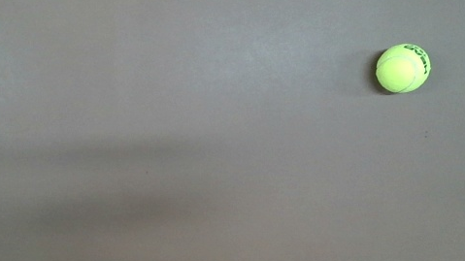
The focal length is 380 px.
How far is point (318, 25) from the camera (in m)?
0.54
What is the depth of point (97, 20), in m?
0.55
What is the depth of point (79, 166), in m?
0.59
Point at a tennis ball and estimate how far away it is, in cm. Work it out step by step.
Location: (403, 67)
Edges: (385, 50), (420, 85)
Apparent size = sqrt((420 - 385)^2 + (85 - 50)^2) = 49 px
Physical size: about 6.5 cm
Depth = focal length * physical size / apparent size = 380 * 6.5 / 49 = 50.4 cm
